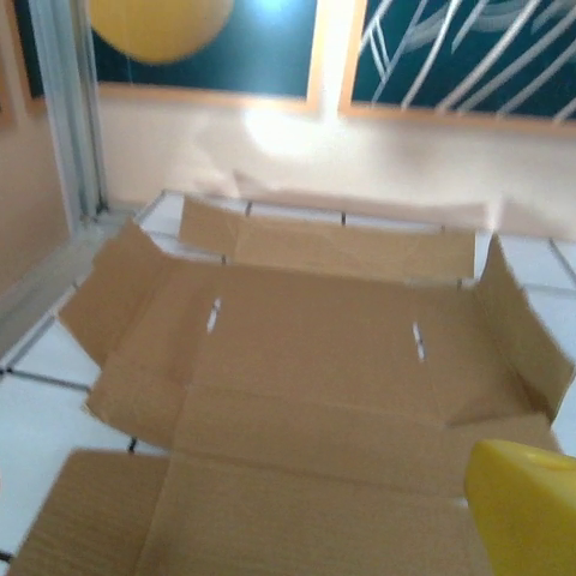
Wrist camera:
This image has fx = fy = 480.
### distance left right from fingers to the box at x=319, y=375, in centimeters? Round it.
Right: 6 cm

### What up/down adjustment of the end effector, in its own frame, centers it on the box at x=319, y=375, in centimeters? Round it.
Down: 11 cm

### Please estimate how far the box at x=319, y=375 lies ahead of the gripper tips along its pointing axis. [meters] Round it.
Roughly 0.18 m

